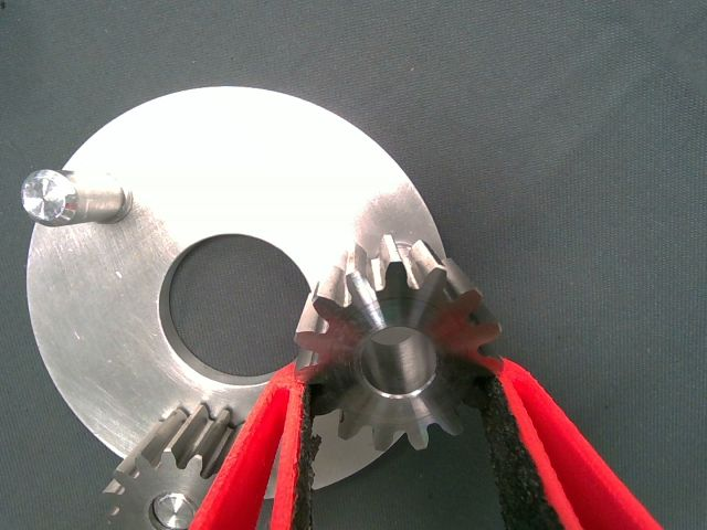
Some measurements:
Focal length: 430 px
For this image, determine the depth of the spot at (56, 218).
10.3 centimeters.

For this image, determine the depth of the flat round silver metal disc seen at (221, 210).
12.8 centimeters.

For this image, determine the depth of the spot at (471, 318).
7.8 centimeters.

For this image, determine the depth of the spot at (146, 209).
12.8 centimeters.

